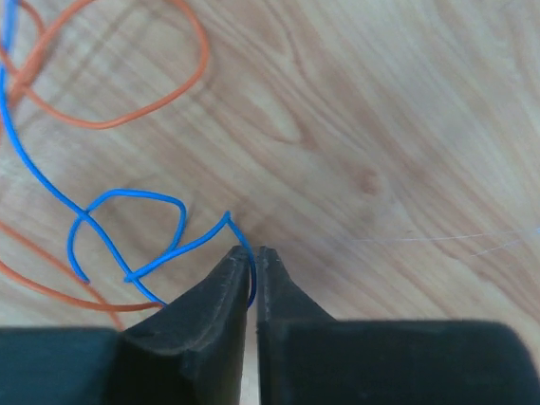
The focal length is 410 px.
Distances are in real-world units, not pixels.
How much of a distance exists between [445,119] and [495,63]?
0.026 m

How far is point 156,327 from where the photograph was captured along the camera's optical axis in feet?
0.249

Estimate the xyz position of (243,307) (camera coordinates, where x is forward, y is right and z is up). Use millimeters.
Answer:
(88, -6, -23)

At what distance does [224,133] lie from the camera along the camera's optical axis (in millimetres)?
137

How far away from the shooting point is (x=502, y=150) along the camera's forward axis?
0.157 metres

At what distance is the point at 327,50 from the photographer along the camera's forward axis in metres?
0.134

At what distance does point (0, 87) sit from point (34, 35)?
0.019 m

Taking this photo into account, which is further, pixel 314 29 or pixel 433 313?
pixel 433 313

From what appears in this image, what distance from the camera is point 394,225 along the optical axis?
159 mm

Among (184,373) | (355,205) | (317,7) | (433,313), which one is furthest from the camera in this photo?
(433,313)

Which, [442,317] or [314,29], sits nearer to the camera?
[314,29]

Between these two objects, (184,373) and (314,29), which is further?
(314,29)

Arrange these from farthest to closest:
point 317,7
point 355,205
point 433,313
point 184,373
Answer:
point 433,313 → point 355,205 → point 317,7 → point 184,373

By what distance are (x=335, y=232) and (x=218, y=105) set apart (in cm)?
6.4

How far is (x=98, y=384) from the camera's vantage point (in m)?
0.030

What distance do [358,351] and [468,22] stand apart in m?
0.143

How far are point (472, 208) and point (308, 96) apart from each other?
8.1 centimetres

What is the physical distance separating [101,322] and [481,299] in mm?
159

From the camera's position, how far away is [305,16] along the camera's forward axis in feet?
0.425

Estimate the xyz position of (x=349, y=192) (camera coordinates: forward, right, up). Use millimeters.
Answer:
(151, 30, 4)

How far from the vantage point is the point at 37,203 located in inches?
5.25

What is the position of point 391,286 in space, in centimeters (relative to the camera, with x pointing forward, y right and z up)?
(16.8, 5.0, -3.5)

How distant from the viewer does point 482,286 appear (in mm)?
176
